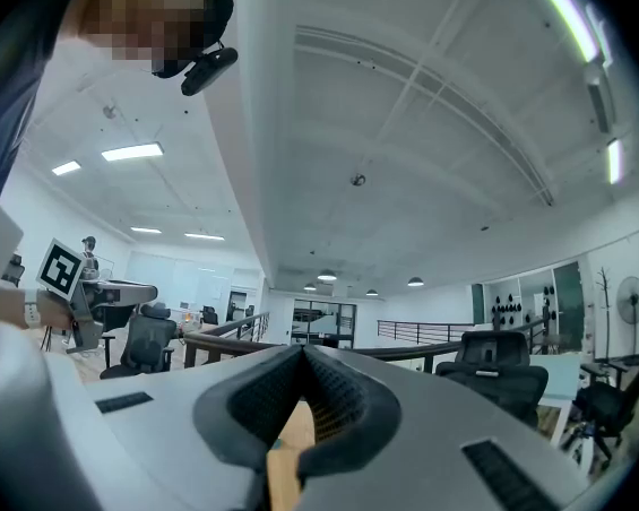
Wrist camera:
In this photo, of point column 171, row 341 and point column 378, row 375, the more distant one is point column 171, row 341.
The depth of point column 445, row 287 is 17.0 feet.
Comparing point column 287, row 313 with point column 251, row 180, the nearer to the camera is point column 251, row 180.
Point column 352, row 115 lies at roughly 6.2 feet from the camera.
